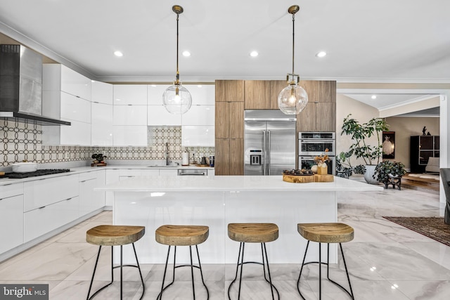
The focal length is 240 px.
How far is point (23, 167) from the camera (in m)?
3.16
